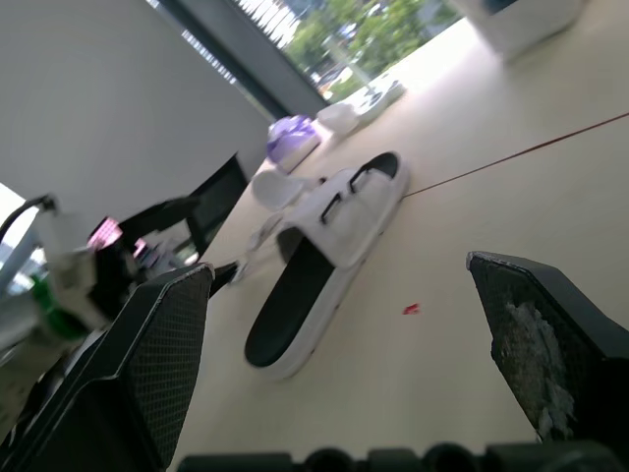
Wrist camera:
- range to pixel (x=352, y=228): 0.36 metres.
- range to pixel (x=165, y=305): 0.07 metres.
- range to pixel (x=417, y=196): 0.37 metres.
